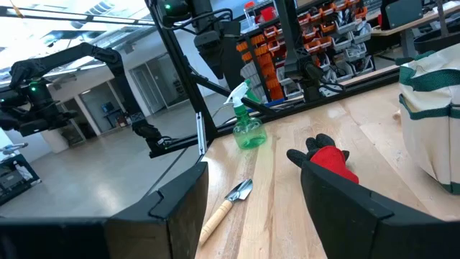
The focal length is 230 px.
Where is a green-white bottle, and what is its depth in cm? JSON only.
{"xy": [249, 133], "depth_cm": 62.1}
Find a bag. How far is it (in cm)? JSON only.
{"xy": [430, 74], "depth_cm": 25.0}
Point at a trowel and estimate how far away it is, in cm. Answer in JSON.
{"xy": [240, 191], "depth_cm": 44.8}
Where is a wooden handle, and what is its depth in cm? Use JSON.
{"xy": [213, 222], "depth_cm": 38.2}
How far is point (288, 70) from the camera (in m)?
0.698
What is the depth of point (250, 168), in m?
0.528
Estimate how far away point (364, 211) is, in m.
0.062
